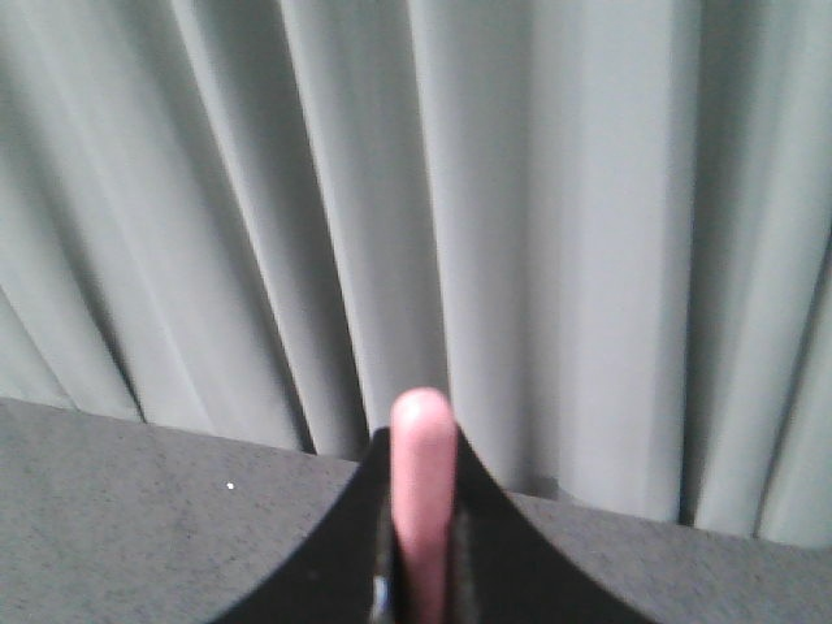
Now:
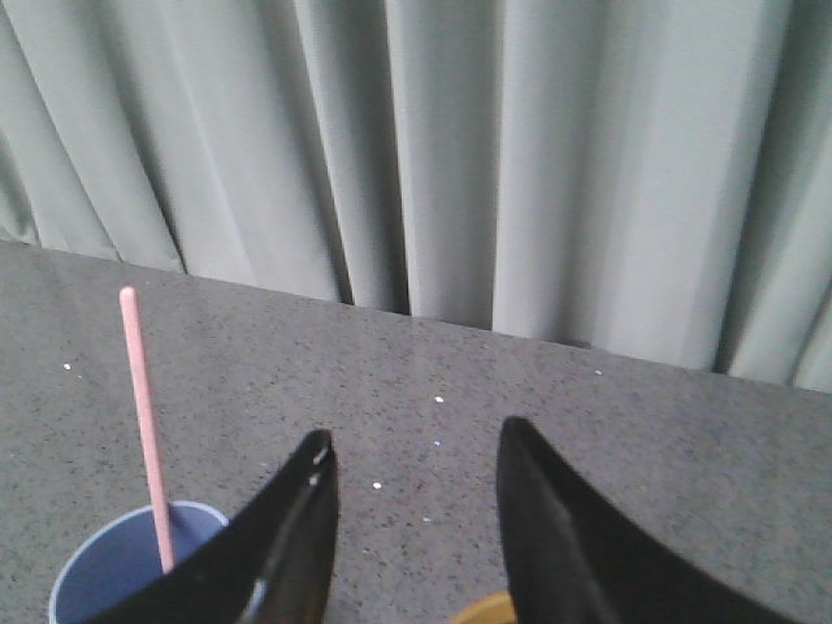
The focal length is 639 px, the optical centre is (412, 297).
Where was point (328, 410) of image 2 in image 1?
hidden
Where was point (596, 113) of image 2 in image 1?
[542, 278]
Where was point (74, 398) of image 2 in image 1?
[24, 585]
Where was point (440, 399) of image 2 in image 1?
hidden
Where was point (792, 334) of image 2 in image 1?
[752, 491]
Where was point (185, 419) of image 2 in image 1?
[139, 609]
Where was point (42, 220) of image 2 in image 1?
out of view
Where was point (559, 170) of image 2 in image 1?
[511, 331]
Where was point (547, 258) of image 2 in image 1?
[507, 411]
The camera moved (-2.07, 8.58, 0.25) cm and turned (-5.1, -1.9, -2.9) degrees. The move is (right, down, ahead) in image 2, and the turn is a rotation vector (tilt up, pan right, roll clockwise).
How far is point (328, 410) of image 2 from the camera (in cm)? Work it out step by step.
In image 1: hidden, so can't triangulate
Depth by eye ≈ 51.9 cm
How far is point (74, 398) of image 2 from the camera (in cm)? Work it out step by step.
In image 1: (24, 585)
Lens distortion: small
Corrected for the turn = (24, 585) rotated by (5.1, 1.9, 2.9) degrees = (53, 496)
Shift in y = 496 − 398 = 98 px
Pixels from centre = 496 − 297 = 199 px
Depth = (focal length × move down − pixels from centre × move ahead) ÷ shift = (639 × 8.58 − 199 × 0.25) ÷ 98 = (5482.62 − 49.75) ÷ 98 = 5432.87 ÷ 98 = 55.4 cm
